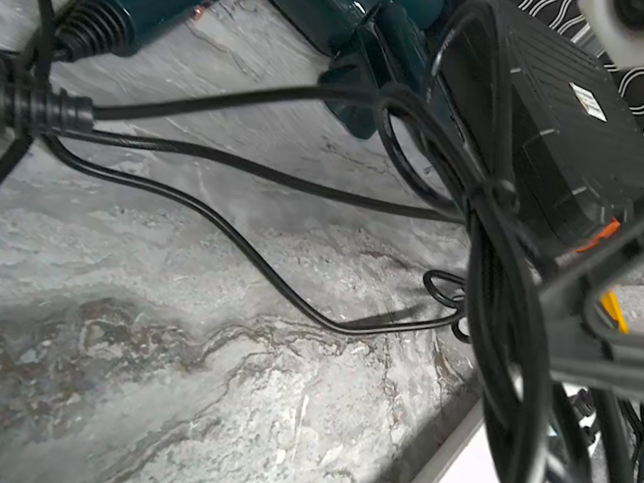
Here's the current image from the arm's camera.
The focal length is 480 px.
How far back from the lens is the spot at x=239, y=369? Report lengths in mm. 234mm
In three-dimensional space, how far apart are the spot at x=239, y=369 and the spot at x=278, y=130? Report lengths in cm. 15.5cm
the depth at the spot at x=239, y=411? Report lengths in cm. 22.3cm
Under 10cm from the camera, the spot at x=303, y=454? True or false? false
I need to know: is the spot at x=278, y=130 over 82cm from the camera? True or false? false
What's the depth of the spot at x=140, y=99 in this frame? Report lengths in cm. 28.8cm
